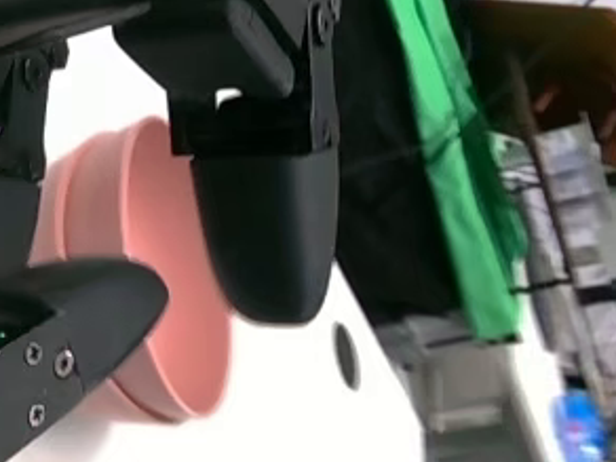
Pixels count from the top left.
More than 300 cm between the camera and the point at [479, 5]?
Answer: nope
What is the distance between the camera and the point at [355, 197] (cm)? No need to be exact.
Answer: 107
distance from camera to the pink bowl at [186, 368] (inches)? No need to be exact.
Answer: 13
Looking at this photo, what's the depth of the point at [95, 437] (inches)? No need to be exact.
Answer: 14
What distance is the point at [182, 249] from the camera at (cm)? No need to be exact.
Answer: 36
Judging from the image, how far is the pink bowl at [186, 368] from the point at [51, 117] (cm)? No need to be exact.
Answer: 14
